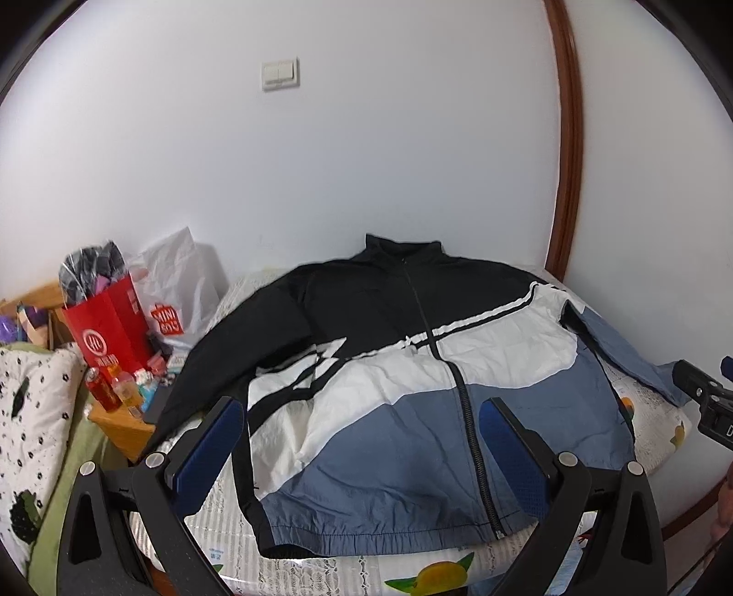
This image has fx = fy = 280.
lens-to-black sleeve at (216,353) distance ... 13.5 inches
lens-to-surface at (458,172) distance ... 23.4 inches
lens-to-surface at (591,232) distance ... 22.8 inches
